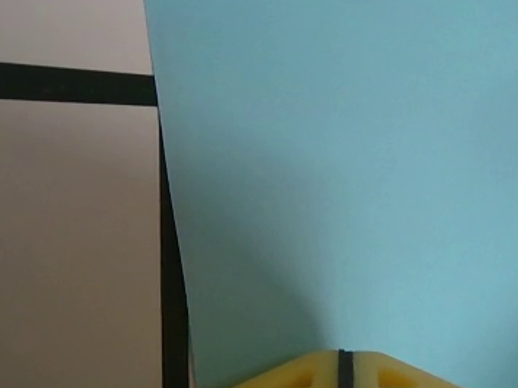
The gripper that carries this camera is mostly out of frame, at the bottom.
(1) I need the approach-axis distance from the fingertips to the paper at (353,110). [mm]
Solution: 26 mm
